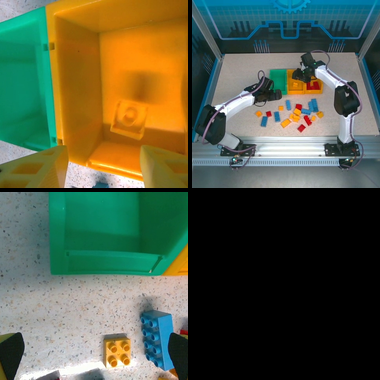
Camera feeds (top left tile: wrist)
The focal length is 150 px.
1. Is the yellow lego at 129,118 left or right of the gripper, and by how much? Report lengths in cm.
3.2 centimeters to the right
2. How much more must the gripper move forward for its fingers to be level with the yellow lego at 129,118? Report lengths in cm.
8.7 centimeters
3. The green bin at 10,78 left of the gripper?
yes
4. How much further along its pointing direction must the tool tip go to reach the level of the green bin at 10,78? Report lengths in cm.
13.6 centimeters
